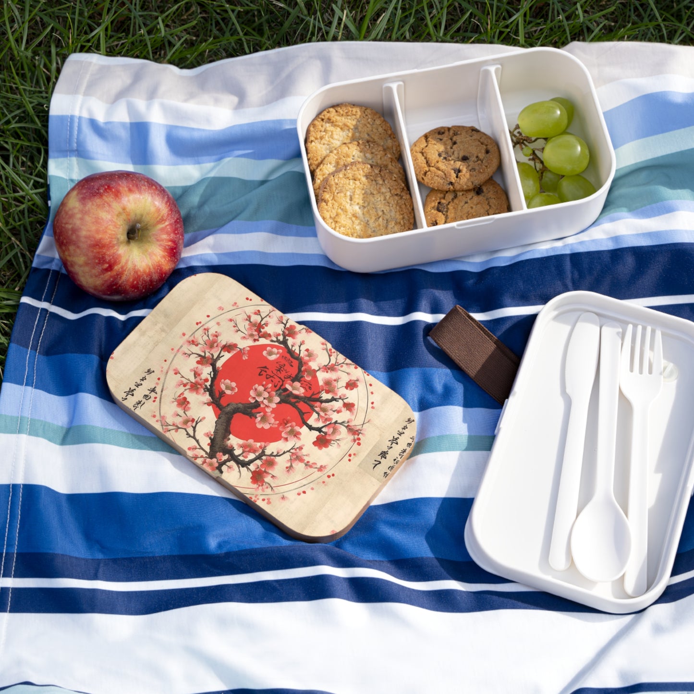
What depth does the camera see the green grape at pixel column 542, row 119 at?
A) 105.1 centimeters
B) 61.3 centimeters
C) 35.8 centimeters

B) 61.3 centimeters

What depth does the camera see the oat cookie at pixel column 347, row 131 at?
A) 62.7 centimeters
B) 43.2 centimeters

A) 62.7 centimeters

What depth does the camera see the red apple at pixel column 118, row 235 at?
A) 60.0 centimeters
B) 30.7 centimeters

A) 60.0 centimeters

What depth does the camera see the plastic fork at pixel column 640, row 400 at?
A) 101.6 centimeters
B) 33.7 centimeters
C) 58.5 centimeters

C) 58.5 centimeters

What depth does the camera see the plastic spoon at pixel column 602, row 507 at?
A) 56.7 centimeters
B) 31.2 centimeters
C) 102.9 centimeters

A) 56.7 centimeters

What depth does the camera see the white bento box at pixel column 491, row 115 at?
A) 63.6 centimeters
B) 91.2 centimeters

A) 63.6 centimeters

